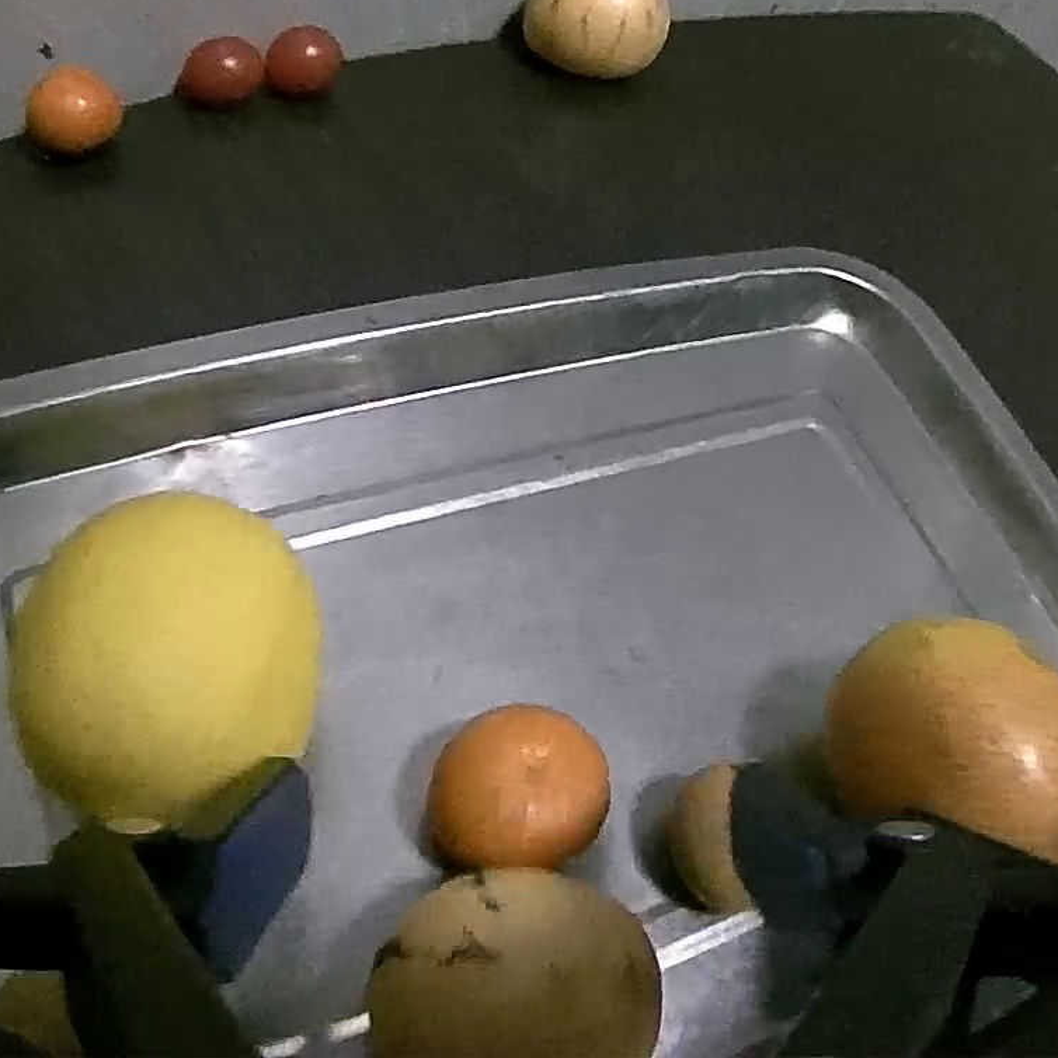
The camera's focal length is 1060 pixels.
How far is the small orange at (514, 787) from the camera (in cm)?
17.4
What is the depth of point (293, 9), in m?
0.278
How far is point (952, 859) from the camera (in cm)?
9.4
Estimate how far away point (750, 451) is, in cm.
24.6
